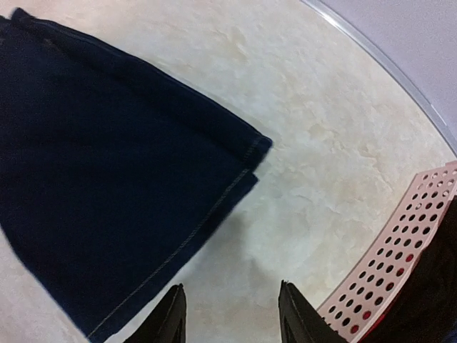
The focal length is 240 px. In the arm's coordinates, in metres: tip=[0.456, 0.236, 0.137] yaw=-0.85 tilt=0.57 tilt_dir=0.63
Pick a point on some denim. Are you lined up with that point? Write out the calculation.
Denim: pixel (124, 166)
Going straight down, the gripper lands at: (223, 246)
Offset right in the picture ~ -0.092 m
Offset up in the picture ~ 0.074 m
Picture right, in the arm's axes = (cos(yaw), sin(yaw)) = (cos(-0.85), sin(-0.85)) = (0.660, -0.751)
Picture up, in the arm's axes = (-sin(yaw), cos(yaw)) = (0.751, 0.660)
Move = offset right * picture right + offset up * picture up = -0.092 * (0.660, -0.751) + 0.074 * (0.751, 0.660) = (-0.005, 0.118) m
Goal = tip + move = (0.456, 0.236) + (-0.005, 0.118) = (0.451, 0.354) m
Length of the move = sqrt((-0.005)**2 + 0.118**2) = 0.118 m
Lined up (within 0.02 m)? 0.118 >= 0.02, so no
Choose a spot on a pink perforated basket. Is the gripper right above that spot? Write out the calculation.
Pink perforated basket: pixel (351, 310)
Going straight down, the gripper lands at: (223, 246)
Offset right in the picture ~ 0.107 m
Offset up in the picture ~ -0.060 m
Picture right, in the arm's axes = (cos(yaw), sin(yaw)) = (cos(-0.85), sin(-0.85)) = (0.660, -0.751)
Picture up, in the arm's axes = (-sin(yaw), cos(yaw)) = (0.751, 0.660)
Move = offset right * picture right + offset up * picture up = 0.107 * (0.660, -0.751) + (-0.060) * (0.751, 0.660) = (0.026, -0.120) m
Goal = tip + move = (0.456, 0.236) + (0.026, -0.120) = (0.482, 0.116) m
Length of the move = sqrt(0.026**2 + (-0.120)**2) = 0.123 m
Lined up (within 0.02 m)? 0.123 >= 0.02, so no
